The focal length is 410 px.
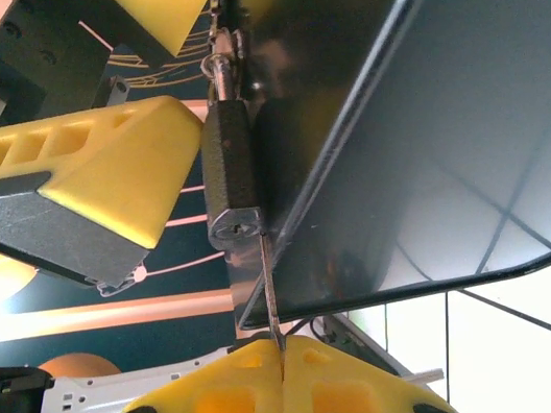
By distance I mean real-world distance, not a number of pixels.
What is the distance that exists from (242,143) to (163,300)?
27.62 inches

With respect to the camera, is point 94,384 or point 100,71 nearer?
point 100,71

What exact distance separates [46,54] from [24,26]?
1.2cm

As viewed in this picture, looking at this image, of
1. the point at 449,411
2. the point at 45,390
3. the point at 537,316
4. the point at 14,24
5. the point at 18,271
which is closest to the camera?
the point at 449,411

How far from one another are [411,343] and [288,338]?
0.329 meters

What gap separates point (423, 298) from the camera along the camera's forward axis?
1.158ft

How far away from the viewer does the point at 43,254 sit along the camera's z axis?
122mm

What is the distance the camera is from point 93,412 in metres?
0.398

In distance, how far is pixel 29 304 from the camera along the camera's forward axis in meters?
0.691

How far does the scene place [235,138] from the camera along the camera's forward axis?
98 millimetres

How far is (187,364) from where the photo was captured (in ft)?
1.478

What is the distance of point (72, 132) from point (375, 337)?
414 mm

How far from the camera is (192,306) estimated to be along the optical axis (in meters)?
0.759

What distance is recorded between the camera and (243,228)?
0.096 m

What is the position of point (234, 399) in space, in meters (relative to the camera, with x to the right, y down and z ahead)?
(-0.007, 0.034, 0.071)

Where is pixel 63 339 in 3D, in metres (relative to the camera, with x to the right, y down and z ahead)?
(-0.370, 0.232, 0.708)

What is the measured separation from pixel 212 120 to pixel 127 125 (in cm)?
2.1

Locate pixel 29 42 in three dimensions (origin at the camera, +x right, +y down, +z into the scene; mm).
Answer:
(-98, -65, 162)

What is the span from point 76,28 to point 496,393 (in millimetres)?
330

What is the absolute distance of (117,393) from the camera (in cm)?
41.1

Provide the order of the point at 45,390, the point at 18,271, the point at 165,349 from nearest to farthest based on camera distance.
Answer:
the point at 45,390 < the point at 18,271 < the point at 165,349

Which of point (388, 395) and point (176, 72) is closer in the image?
point (388, 395)

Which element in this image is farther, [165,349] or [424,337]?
[165,349]
